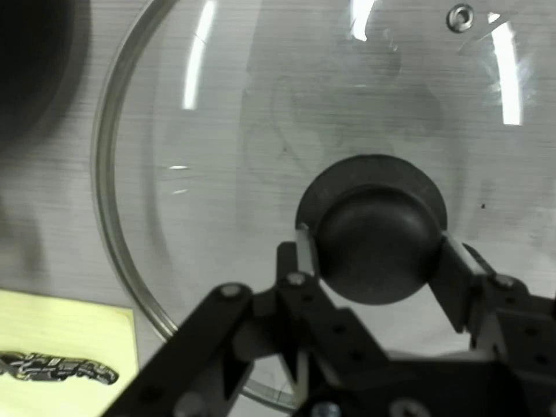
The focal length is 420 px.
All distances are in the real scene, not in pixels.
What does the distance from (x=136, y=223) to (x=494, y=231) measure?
24.8cm

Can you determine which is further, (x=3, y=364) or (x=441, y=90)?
(x=3, y=364)

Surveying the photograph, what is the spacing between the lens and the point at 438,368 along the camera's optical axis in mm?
93

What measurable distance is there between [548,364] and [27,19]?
26.6 centimetres

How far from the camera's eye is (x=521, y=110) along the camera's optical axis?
238mm

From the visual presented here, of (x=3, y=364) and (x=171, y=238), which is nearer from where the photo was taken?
(x=171, y=238)

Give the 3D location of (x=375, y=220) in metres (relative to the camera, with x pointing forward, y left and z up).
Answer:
(0.151, -0.035, -0.004)

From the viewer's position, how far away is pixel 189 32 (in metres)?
0.261

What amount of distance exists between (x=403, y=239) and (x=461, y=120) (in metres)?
0.131

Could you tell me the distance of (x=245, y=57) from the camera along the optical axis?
25.8 cm

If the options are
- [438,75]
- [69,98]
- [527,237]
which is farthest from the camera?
[69,98]

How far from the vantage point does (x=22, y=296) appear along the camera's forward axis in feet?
1.191

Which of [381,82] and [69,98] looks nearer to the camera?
[381,82]

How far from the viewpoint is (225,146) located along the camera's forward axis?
28.1cm

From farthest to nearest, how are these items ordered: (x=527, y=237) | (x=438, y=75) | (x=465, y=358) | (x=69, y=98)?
(x=69, y=98), (x=527, y=237), (x=438, y=75), (x=465, y=358)

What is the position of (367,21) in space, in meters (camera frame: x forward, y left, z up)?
(0.238, -0.050, 0.105)

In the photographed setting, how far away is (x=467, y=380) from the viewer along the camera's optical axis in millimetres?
89

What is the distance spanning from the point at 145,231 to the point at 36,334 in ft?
0.509

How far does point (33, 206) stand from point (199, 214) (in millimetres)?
130

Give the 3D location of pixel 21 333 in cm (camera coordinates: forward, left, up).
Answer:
(37.9, 22.3, -10.9)

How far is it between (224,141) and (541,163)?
0.638 ft

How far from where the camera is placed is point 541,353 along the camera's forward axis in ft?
0.289

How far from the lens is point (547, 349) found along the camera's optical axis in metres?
0.089
